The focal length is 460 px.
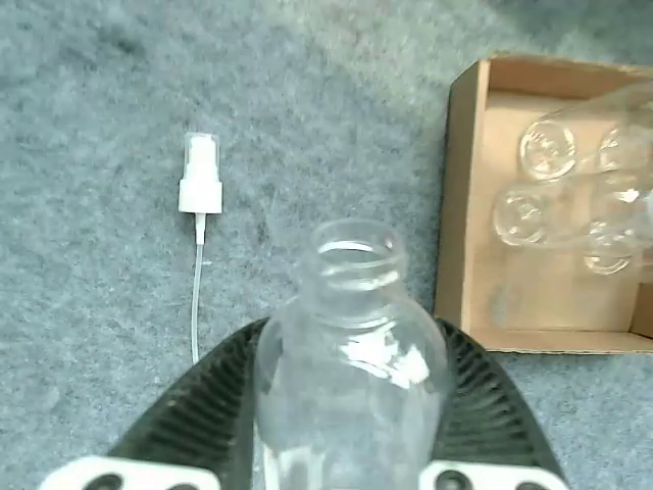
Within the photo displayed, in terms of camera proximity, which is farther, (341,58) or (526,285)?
(526,285)

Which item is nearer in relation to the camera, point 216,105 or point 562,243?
point 216,105

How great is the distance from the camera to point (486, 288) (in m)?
0.291

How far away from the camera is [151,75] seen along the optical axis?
250 millimetres

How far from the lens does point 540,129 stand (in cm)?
28.8

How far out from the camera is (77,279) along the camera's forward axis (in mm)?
252

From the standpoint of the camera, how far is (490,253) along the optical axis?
29.0 cm

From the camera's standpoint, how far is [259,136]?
262 mm

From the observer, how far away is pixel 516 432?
8.4cm

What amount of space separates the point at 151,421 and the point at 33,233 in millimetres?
212

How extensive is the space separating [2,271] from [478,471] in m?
0.266

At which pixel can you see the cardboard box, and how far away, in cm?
(465, 194), 24.8 cm

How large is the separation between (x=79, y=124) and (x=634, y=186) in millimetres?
339

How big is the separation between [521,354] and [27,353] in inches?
11.53

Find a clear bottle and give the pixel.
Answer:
(347, 306)

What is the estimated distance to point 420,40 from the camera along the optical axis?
0.273 m

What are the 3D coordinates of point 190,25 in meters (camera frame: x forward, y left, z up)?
(0.251, 0.081, 0.120)

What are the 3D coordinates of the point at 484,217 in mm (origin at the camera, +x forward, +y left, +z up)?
(288, -91, 17)

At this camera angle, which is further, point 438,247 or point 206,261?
point 438,247
